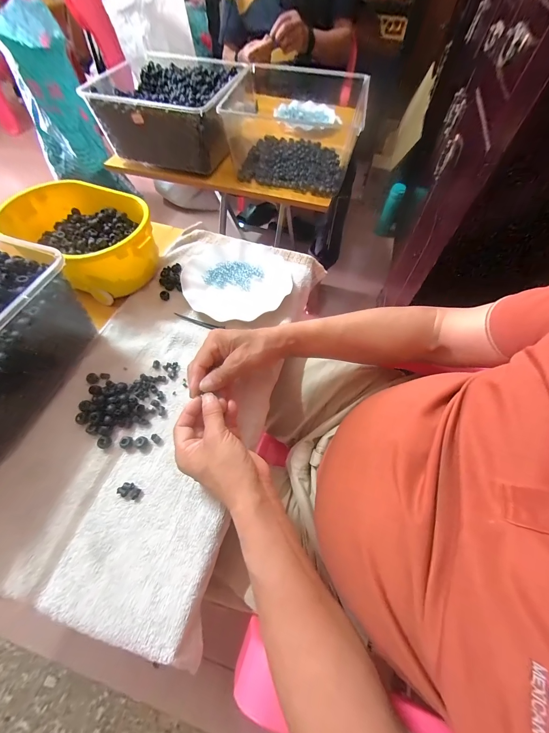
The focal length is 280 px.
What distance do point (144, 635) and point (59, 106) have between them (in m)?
1.59

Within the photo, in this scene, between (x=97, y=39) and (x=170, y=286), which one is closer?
(x=170, y=286)

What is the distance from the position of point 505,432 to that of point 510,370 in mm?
59

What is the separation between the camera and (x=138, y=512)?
32.1cm

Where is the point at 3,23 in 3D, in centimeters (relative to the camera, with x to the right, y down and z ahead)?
(-100.0, -126.3, 101.5)

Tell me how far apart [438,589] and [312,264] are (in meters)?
0.50

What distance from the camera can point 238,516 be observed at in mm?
259

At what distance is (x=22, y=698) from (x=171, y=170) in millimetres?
1250

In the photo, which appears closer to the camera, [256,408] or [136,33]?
[256,408]

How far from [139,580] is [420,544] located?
0.28 meters

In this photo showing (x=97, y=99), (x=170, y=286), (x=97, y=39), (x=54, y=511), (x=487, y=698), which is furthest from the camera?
(x=97, y=39)

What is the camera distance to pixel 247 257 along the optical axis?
1.704ft

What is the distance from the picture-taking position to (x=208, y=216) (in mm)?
1495

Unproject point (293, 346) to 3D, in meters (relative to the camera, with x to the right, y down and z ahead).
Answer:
(0.026, -0.027, 0.365)

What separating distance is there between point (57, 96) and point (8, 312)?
50.23 inches

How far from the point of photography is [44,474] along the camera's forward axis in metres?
0.34

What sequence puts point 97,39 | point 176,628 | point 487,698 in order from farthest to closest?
point 97,39 → point 176,628 → point 487,698

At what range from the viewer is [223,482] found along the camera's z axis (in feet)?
0.88

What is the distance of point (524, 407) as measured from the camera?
206mm

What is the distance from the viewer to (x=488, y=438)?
0.22 metres

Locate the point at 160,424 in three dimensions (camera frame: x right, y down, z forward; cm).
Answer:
(-15.4, 7.8, 37.0)

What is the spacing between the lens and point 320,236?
1.24 meters

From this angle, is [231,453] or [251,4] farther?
[251,4]
